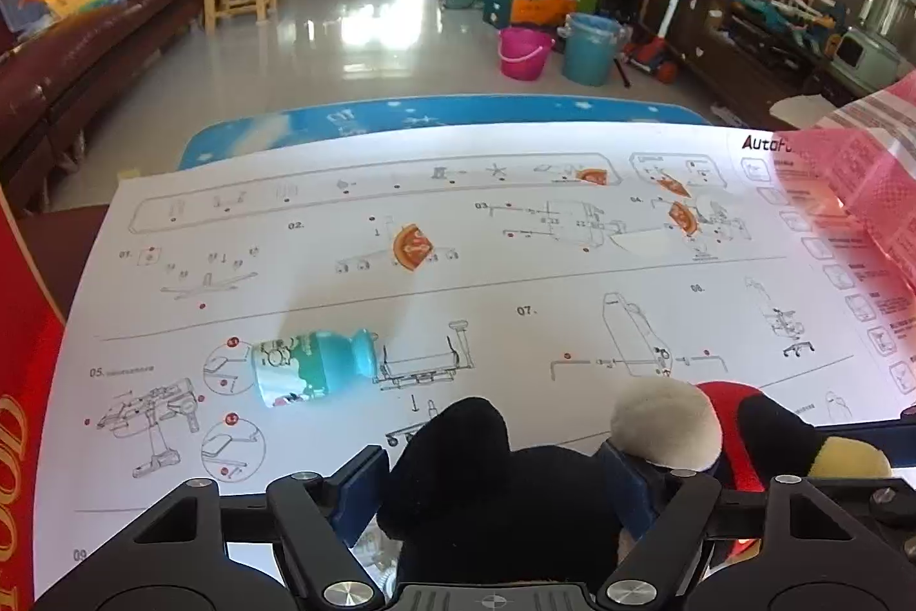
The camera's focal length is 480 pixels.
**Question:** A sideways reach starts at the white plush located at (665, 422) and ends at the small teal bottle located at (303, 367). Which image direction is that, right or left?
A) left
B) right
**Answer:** A

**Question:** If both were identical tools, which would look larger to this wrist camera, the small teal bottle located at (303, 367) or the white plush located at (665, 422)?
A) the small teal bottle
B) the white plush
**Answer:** B

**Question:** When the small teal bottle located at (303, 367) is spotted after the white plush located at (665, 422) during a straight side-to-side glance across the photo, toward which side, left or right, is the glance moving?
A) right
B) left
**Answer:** B

